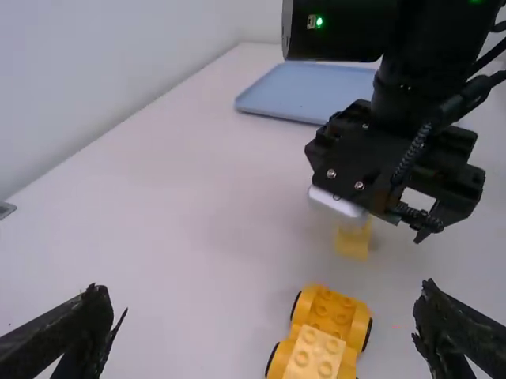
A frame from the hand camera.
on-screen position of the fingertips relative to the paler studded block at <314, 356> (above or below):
Above
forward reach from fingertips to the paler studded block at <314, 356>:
0.07 metres
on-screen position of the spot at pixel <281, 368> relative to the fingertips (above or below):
Below
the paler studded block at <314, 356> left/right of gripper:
Right
